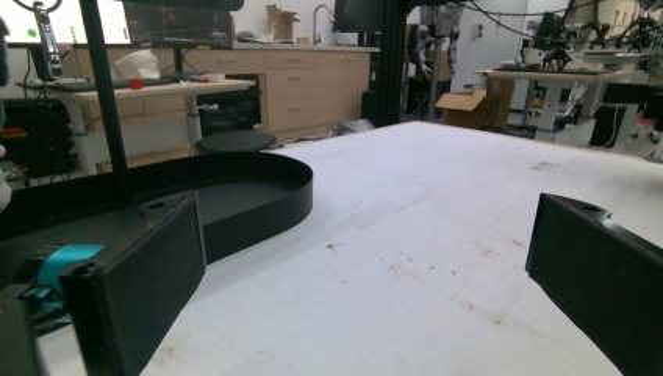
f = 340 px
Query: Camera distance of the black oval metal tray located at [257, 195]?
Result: 0.342 metres.
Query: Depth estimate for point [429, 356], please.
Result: 0.164 metres.
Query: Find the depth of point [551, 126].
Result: 1.858 metres.
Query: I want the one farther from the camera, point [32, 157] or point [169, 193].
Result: Point [32, 157].
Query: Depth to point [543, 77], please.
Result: 1.752 metres.
